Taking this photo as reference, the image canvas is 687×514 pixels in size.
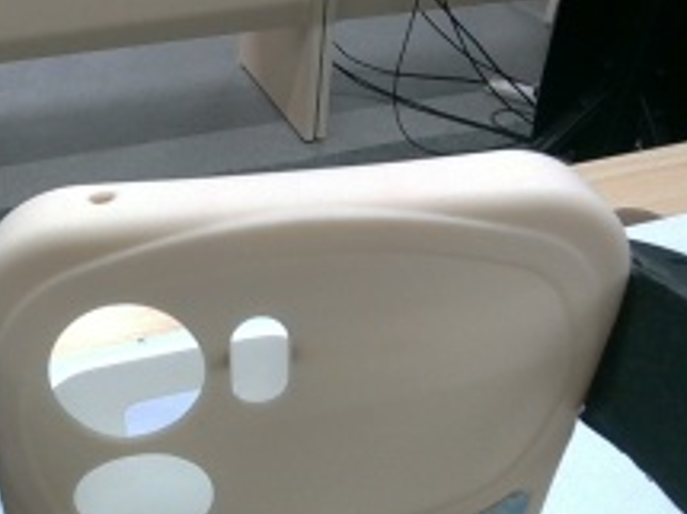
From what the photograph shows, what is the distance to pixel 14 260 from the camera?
2.73 inches

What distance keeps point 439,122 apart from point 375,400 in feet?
6.37

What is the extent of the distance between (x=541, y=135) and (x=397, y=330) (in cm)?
153.8

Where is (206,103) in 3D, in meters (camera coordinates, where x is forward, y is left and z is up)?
(2.010, 0.410, 0.456)

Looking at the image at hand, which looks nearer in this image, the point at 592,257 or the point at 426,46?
the point at 592,257

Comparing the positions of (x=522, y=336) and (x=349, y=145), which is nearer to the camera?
(x=522, y=336)

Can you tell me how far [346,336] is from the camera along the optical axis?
8.2 cm

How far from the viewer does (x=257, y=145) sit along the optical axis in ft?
6.01

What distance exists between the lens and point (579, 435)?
0.34m

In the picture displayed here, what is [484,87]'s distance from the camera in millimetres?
2157

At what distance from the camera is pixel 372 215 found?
0.253 ft

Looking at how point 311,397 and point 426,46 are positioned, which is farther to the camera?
point 426,46

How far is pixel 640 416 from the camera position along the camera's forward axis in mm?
93

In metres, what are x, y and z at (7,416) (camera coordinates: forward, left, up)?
(0.077, 0.039, -0.019)

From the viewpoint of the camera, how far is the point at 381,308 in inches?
3.22

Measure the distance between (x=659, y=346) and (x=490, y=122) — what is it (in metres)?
1.96

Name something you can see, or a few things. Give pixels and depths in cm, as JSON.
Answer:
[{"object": "beige phone case", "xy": [292, 365], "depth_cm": 8.2}]

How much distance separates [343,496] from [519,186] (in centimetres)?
4.5
